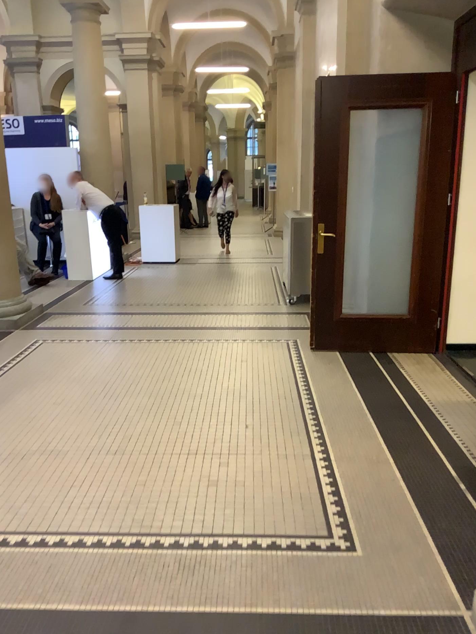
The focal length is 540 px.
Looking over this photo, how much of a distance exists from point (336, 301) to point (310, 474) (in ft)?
6.79

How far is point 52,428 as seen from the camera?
10.5 feet

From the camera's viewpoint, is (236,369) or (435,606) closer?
(435,606)

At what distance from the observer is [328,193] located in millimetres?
4264

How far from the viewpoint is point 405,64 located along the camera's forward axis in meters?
4.21

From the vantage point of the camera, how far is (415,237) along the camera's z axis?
14.7ft

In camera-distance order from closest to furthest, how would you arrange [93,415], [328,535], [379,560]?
1. [379,560]
2. [328,535]
3. [93,415]

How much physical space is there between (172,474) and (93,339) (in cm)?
246

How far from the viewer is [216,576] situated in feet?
6.67

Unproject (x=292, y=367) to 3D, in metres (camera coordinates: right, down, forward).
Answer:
(0.43, 0.39, 4.21)

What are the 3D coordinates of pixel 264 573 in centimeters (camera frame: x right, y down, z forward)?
(10, 97, 205)

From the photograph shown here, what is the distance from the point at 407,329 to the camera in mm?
4563

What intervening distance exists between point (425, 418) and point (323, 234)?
174cm

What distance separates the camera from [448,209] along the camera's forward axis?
4211 mm

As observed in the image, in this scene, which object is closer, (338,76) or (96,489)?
(96,489)

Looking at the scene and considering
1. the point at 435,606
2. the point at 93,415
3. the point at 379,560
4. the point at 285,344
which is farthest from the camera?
the point at 285,344

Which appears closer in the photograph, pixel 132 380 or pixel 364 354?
pixel 132 380

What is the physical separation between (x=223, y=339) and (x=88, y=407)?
5.64 ft

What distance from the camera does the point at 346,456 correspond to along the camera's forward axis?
2866 millimetres

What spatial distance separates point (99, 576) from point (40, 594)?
0.21 m

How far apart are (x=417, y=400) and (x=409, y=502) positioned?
3.85 ft

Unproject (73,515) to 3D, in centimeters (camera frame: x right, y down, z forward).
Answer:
(-73, 88, 240)

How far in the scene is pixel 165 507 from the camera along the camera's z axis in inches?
96.2
